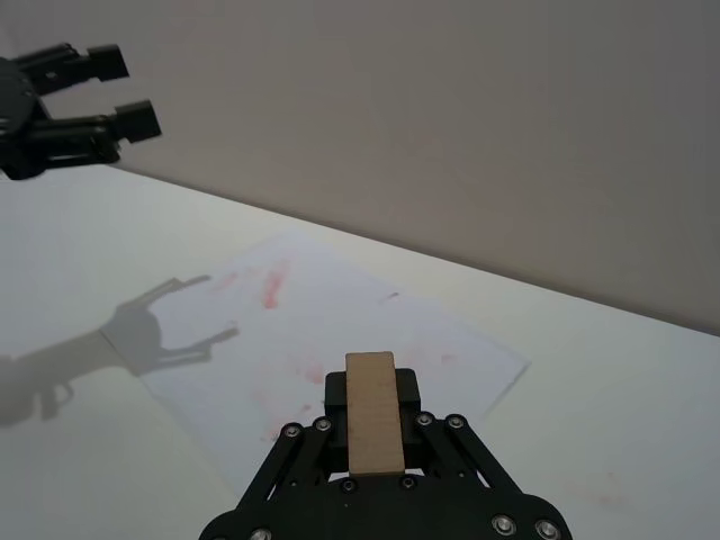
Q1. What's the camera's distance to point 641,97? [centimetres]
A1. The depth is 29.9 centimetres.

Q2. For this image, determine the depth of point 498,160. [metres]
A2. It's about 0.371 metres away.

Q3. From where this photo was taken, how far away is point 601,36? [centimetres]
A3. Approximately 29.0 centimetres.

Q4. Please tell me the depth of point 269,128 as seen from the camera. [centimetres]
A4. 46.8 centimetres or so.

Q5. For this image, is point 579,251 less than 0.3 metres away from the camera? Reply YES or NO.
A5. NO

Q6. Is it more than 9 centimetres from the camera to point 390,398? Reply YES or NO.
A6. YES

